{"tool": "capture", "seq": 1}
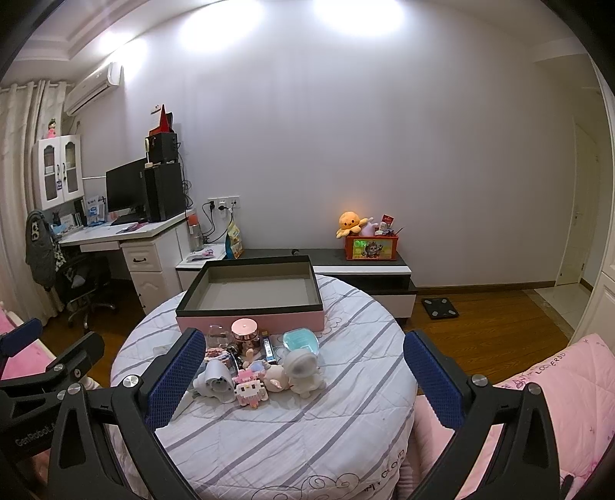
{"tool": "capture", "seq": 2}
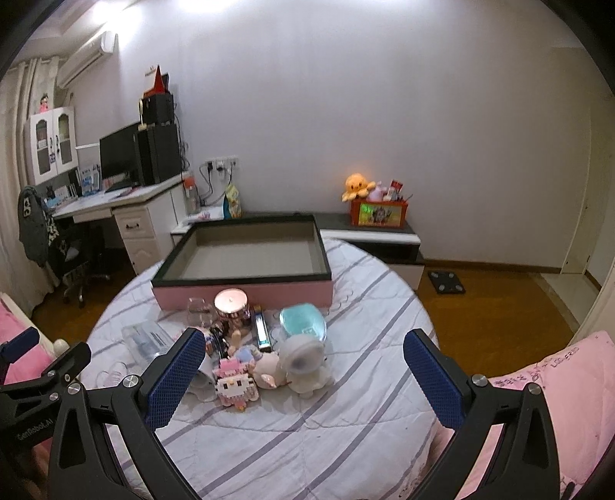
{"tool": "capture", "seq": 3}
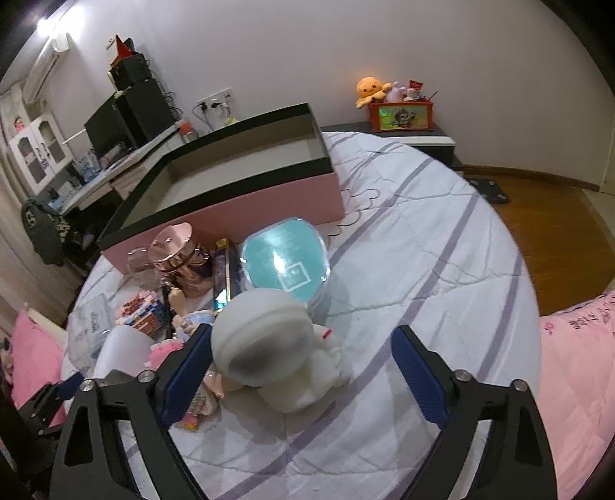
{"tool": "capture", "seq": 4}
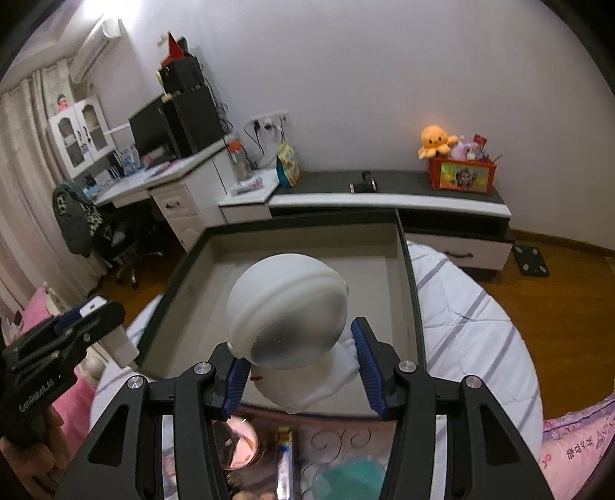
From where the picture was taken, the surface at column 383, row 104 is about 92.8cm away.
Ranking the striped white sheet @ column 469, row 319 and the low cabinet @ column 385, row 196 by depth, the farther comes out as the low cabinet.
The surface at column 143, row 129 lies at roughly 118.9cm from the camera.
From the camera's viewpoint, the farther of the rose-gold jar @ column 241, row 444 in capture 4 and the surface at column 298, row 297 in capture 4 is the rose-gold jar @ column 241, row 444 in capture 4.
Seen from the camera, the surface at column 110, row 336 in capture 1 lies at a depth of 129.4cm.
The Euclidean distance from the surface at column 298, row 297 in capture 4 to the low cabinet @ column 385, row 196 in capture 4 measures 100.3cm.
